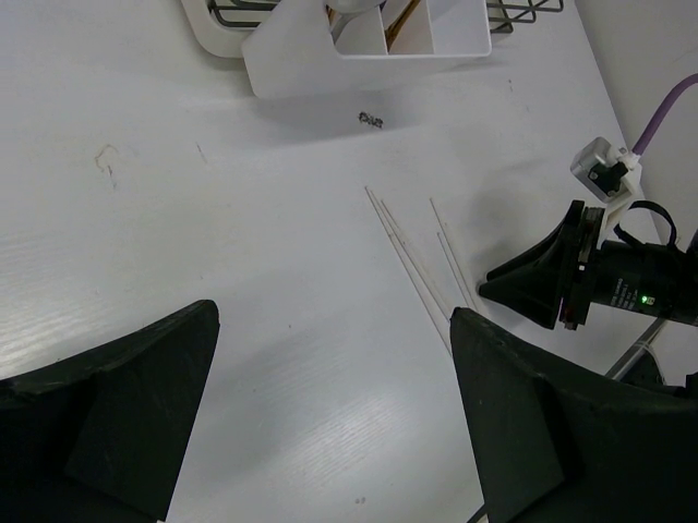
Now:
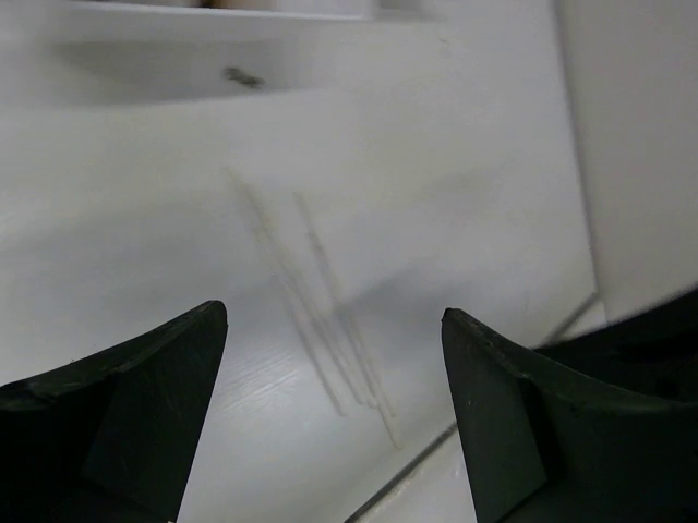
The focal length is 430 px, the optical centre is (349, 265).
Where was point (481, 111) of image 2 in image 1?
[546, 135]
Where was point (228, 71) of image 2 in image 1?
[361, 115]
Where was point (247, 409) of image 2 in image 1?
[398, 385]
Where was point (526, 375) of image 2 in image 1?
on the gripper
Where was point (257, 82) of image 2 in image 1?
[380, 122]
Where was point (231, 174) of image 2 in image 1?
[369, 192]
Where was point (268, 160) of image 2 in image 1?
[393, 181]
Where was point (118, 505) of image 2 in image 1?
on the gripper
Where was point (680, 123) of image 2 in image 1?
out of view
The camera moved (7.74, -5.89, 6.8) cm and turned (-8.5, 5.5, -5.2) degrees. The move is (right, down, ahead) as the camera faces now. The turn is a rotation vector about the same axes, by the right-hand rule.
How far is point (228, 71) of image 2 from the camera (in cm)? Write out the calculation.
Match in image 1: (361, 115)
Lens distortion: small
With the camera's turn undone = (361, 115) rotated by (8.5, -5.5, 5.2) degrees = (337, 39)
Shift in x = 337 - 228 = 109 px
Pixels from centre = 337 - 349 = -12 px
Depth = (focal length × move right - pixels from centre × move ahead) / shift = (430 × 7.74 - (-12) × 6.8) / 109 = (3328.2 - (-81.6)) / 109 = 3409.8 / 109 = 31.3 cm
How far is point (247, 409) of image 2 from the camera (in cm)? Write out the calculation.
Match in image 1: (398, 385)
Lens distortion: small
With the camera's turn undone = (398, 385) rotated by (8.5, -5.5, 5.2) degrees = (348, 320)
Shift in x = 348 - 247 = 101 px
Pixels from centre = 348 - 349 = -1 px
Depth = (focal length × move right - pixels from centre × move ahead) / shift = (430 × 7.74 - (-1) × 6.8) / 101 = (3328.2 - (-6.8)) / 101 = 3335 / 101 = 33.0 cm
